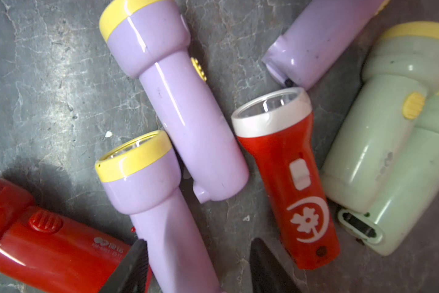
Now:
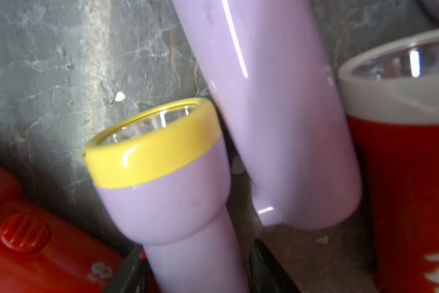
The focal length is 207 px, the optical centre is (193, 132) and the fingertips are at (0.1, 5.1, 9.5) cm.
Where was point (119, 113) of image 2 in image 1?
[108, 145]
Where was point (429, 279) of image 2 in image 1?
[292, 223]
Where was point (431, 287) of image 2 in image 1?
[295, 228]
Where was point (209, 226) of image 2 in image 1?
[171, 199]
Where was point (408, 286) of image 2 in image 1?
[287, 231]
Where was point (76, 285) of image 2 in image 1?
[83, 253]
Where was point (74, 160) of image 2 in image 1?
[75, 180]
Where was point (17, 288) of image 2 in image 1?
[42, 259]
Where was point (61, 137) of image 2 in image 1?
[66, 164]
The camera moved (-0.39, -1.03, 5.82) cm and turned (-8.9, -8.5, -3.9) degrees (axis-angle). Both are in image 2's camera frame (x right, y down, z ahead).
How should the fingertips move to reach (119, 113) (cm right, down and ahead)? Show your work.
In image 1: (108, 145)
Lens distortion: small
Without the rotation = (108, 145) rotated by (8.9, 8.5, 3.9) degrees = (142, 108)
Disparity in x = 142 - 119 = 23 px
Pixels from centre = 142 - 193 = -51 px
Depth = (focal length * move right - pixels from centre * move ahead) / disparity = (207 * (-0.39) - (-51) * 5.82) / 23 = (-80.73 - (-296.82)) / 23 = 216.09 / 23 = 9.4 cm
Right of the camera = (x - centre x) * depth / focal length = (119 - 193) * 9.4 / 207 = -3.4 cm
Down from the camera = (y - centre y) * depth / focal length = (113 - 132) * 9.4 / 207 = -0.9 cm
From the fingertips = (right, down, depth) - fingertips = (-3.4, -0.9, 9.4) - (0.1, 5.1, 9.5) = (-3.5, -6.0, -0.1) cm
If I closed now, would that point be between the fingertips? no
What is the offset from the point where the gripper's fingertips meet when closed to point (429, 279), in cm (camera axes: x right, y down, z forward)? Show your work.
In image 1: (292, 223)
Lens distortion: small
Without the rotation = (292, 223) rotated by (8.9, 8.5, 3.9) degrees = (320, 200)
Disparity in x = 320 - 429 = -109 px
Pixels from centre = 320 - 193 = 127 px
Depth = (focal length * move right - pixels from centre * move ahead) / disparity = (207 * (-0.39) - 127 * 5.82) / (-109) = (-80.73 - 739.14) / (-109) = -819.87 / (-109) = 7.5 cm
Right of the camera: about 8.6 cm
Down from the camera: about 5.0 cm
From the fingertips = (right, down, depth) - fingertips = (8.6, 5.0, 7.5) - (0.1, 5.1, 9.5) = (8.5, -0.1, -2.0) cm
If I closed now, would that point be between the fingertips? no
